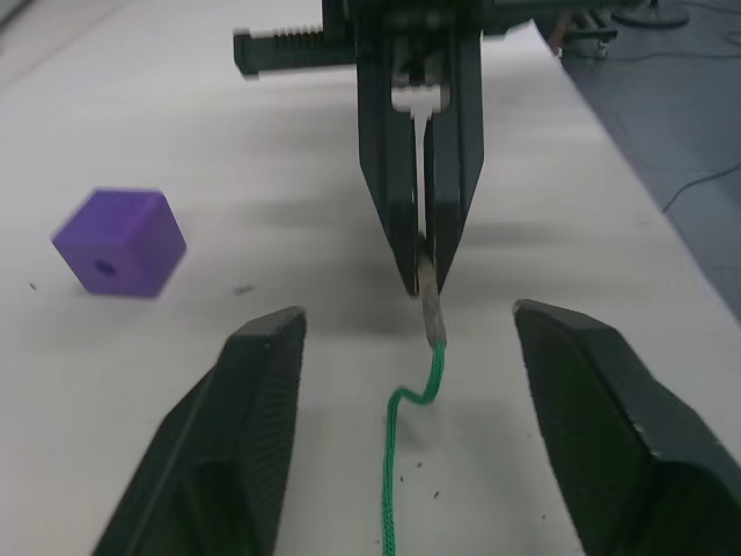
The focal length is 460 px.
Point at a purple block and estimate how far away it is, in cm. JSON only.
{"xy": [119, 242], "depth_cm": 15.0}
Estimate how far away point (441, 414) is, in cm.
12.5
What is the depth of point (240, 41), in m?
0.17
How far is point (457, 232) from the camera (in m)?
0.12
